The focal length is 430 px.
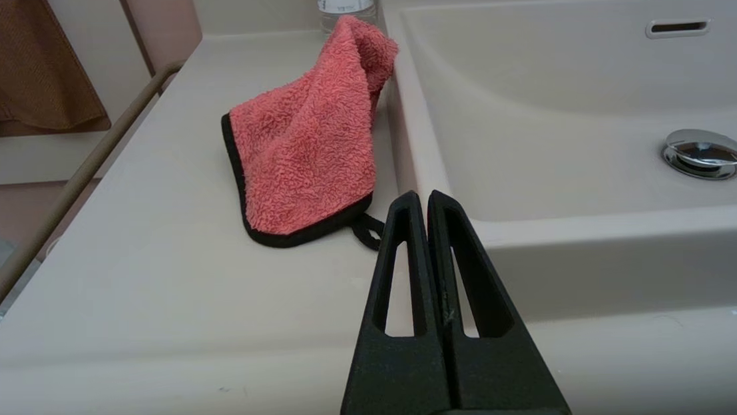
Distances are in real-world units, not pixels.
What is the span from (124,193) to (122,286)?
92 millimetres

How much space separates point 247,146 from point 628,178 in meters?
0.33

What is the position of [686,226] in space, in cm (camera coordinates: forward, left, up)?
(17.3, -13.2, -0.8)

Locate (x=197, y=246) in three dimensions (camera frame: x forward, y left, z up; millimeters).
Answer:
(267, 104, -24)

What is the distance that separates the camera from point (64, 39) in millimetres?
544

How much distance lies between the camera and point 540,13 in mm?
449

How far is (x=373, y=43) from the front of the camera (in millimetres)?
314

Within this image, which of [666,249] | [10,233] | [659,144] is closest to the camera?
[666,249]

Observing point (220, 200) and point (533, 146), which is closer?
point (220, 200)

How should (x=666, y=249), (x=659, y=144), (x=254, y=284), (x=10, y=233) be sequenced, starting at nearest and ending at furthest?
(x=666, y=249)
(x=254, y=284)
(x=659, y=144)
(x=10, y=233)

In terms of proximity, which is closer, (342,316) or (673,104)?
(342,316)

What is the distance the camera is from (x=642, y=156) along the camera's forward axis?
405 millimetres

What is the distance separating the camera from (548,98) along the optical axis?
1.561 ft

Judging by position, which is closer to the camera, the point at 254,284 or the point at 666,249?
the point at 666,249

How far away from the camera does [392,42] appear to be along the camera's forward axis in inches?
12.98

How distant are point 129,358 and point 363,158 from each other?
0.530 ft

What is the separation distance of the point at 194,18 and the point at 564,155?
18.74 inches

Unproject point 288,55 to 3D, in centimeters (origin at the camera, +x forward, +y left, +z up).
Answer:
(51.6, 9.3, 17.7)

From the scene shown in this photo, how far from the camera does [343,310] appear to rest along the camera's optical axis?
22.2 centimetres

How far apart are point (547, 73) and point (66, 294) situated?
47.0cm

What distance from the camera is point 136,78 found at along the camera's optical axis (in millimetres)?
598

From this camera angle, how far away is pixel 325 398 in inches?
7.28

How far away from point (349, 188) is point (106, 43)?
0.48 meters
